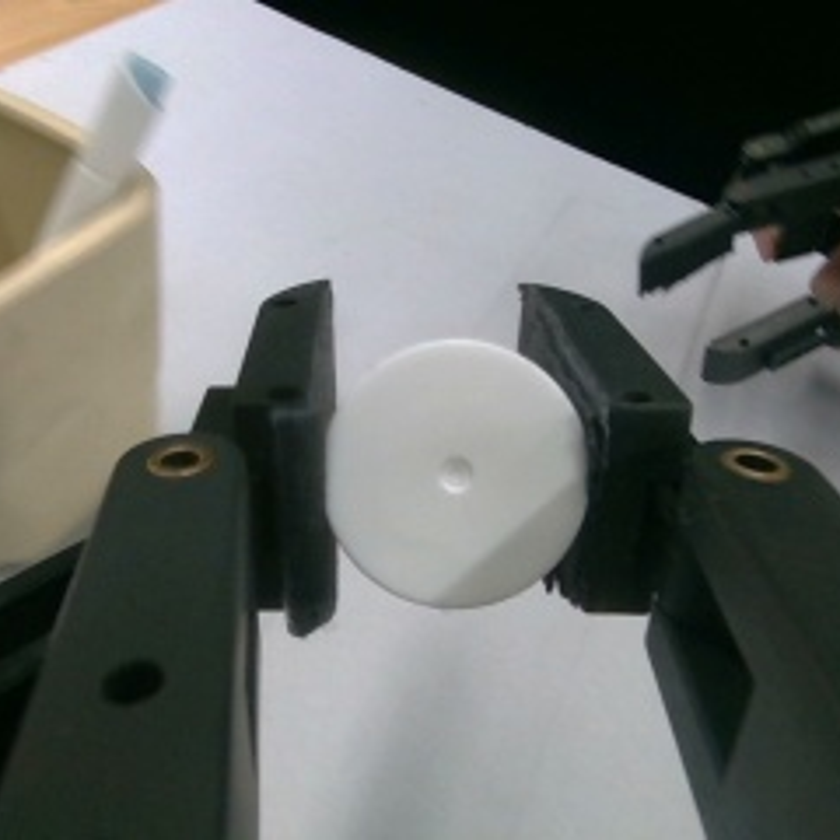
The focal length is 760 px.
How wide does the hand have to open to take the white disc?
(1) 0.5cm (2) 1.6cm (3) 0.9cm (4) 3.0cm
4
